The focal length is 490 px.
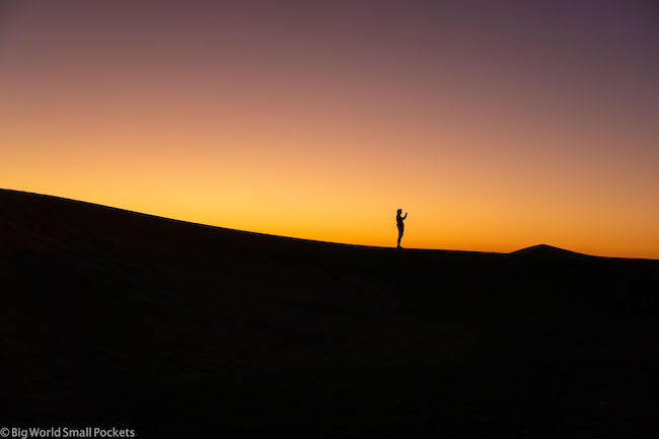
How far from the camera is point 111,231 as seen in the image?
14.2 m

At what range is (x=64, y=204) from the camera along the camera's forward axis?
1493cm

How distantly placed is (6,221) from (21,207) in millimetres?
1447

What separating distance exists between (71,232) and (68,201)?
371cm

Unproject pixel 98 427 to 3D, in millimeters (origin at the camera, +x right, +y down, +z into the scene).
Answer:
(-2634, 2373, 5637)

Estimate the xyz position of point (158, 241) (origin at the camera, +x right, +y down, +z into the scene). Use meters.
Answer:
(-5.16, 0.67, 14.92)

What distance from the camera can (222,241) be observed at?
17.2 meters

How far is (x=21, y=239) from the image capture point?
434 inches

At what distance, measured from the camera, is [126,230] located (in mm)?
15094

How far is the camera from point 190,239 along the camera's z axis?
1638 cm

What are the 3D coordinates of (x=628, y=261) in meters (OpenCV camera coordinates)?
(13.83, 1.92, 22.86)

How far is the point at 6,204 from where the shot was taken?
1285cm

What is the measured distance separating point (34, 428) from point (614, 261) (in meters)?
23.9

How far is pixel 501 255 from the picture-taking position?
69.3 feet

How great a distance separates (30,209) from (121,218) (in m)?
3.38

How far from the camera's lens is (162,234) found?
16047 millimetres
